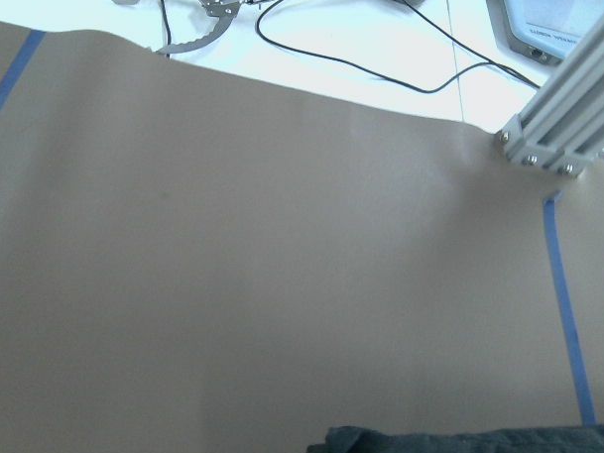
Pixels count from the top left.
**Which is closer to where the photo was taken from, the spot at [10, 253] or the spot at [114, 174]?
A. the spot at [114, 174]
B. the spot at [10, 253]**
B

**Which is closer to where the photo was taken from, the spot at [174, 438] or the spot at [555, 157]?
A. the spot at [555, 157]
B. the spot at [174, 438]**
B

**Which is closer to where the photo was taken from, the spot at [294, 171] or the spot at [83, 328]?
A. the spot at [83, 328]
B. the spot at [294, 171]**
A

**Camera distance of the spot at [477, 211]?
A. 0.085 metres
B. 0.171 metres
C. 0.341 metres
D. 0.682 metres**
C

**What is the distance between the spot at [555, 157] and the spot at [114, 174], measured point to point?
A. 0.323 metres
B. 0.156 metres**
A

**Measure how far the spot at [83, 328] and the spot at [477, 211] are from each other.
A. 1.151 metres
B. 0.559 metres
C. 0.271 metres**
C

